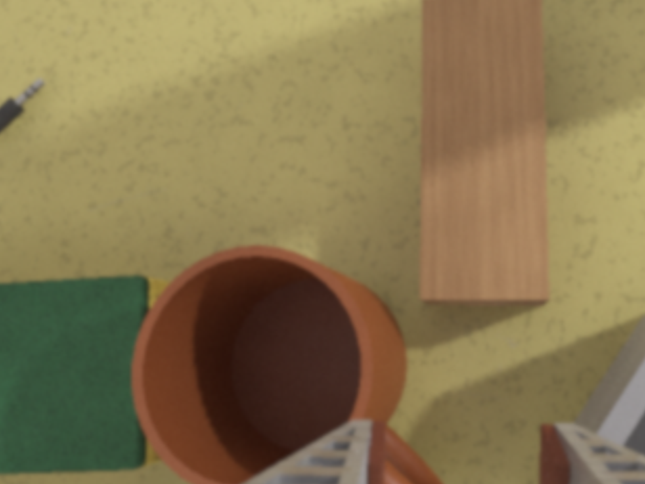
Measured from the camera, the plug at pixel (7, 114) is 33 cm away.
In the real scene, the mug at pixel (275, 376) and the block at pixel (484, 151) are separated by 11 cm, point to point.
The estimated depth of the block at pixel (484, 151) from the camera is 26 cm.
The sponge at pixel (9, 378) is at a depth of 28 cm.
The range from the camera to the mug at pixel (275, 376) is 29 cm.
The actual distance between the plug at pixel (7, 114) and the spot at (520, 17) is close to 21 cm.
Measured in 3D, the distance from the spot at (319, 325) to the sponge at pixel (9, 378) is 10 cm.
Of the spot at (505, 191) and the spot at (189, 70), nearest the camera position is the spot at (505, 191).
